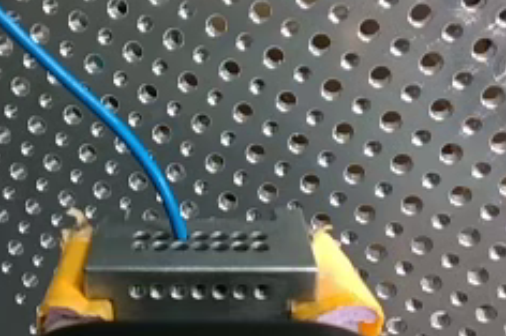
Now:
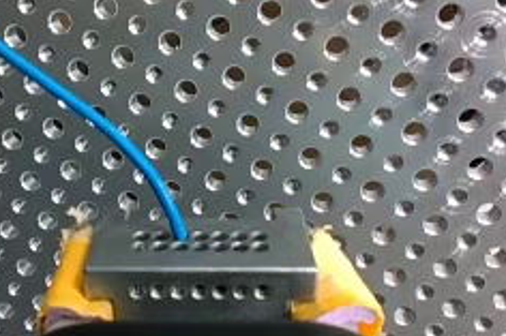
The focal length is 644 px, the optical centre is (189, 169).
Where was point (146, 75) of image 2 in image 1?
[251, 87]
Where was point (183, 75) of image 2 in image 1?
[285, 87]
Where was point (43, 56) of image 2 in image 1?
[157, 69]
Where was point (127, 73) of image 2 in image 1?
[233, 85]
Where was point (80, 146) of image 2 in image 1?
[186, 150]
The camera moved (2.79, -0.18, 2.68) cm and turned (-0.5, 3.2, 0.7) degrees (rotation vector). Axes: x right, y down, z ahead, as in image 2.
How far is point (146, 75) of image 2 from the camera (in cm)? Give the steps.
Same point in image 1: (251, 87)
Lens distortion: small
Without the rotation = (251, 87) rotated by (0.5, -3.2, -0.7) degrees = (214, 81)
Disparity in x = 214 − 146 = 68 px
Pixels from centre = 214 − 189 = 25 px
Depth = (focal length × move right − pixels from centre × move ahead) / disparity = (644 × 2.79 − 25 × 2.68) / 68 = (1796.76 − 67) / 68 = 1729.76 / 68 = 25.4 cm
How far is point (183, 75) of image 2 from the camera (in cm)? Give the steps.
Same point in image 1: (285, 87)
Lens distortion: small
Without the rotation = (285, 87) rotated by (0.5, -3.2, -0.7) degrees = (248, 81)
Disparity in x = 248 − 183 = 65 px
Pixels from centre = 248 − 189 = 59 px
Depth = (focal length × move right − pixels from centre × move ahead) / disparity = (644 × 2.79 − 59 × 2.68) / 65 = (1796.76 − 158.12) / 65 = 1638.64 / 65 = 25.2 cm
